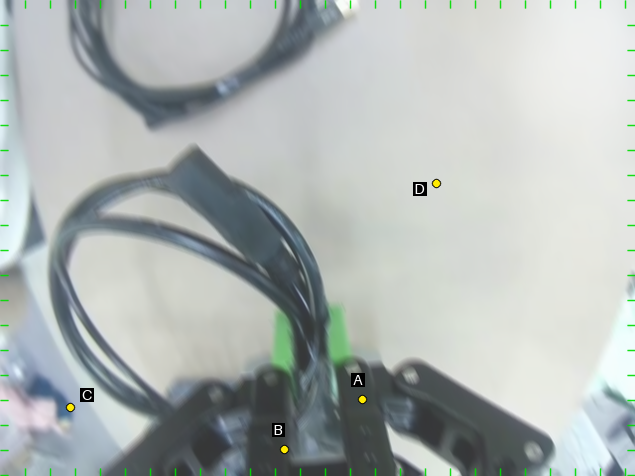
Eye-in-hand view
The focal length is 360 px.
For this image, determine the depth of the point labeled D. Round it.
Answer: 25 centimeters
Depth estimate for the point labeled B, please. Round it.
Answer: 8 centimeters
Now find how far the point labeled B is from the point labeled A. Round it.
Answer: 3 centimeters
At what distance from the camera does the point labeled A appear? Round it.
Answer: 9 centimeters
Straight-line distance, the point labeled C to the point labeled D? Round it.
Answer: 252 centimeters
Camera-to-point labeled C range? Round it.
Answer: 176 centimeters
